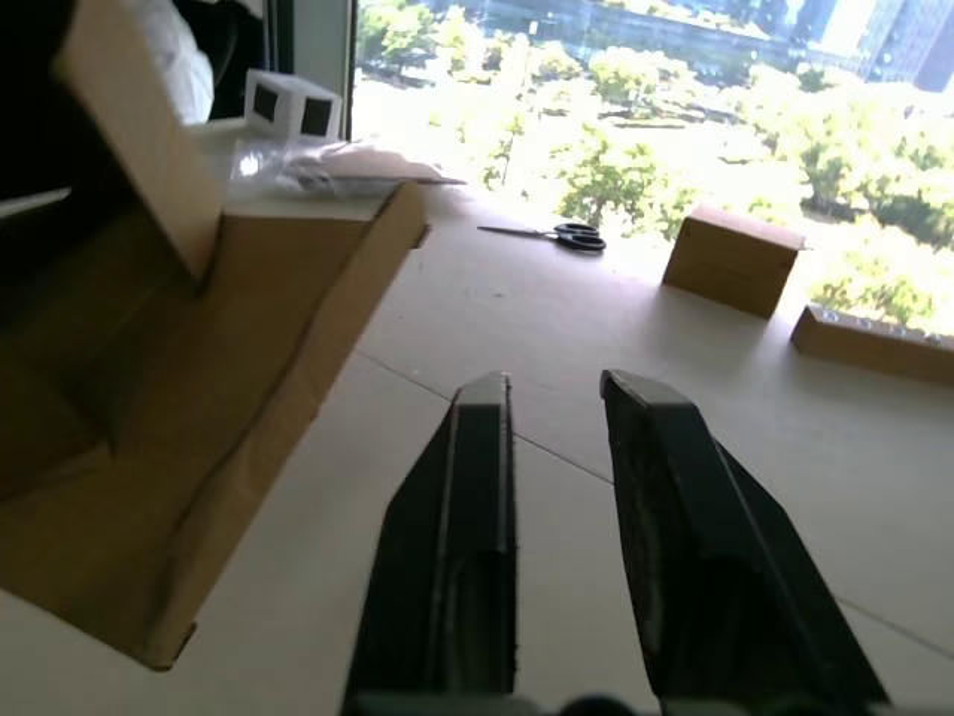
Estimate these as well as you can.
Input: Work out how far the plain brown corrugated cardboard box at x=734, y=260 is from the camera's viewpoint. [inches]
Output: The depth is 19.7 inches.
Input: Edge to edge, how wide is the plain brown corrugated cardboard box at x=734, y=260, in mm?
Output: I'd put it at 98 millimeters.
